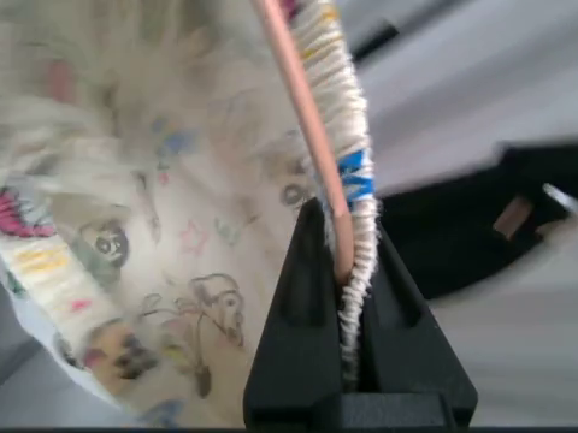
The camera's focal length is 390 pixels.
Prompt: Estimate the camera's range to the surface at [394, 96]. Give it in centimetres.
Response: 144.7 cm

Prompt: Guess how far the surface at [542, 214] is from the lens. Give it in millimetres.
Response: 492 mm

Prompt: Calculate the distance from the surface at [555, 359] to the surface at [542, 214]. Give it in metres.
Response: 0.703 m

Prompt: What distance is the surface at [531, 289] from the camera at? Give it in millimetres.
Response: 1042 mm

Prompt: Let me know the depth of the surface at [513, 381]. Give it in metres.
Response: 1.052 m

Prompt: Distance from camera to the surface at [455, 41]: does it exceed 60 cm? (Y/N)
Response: Y

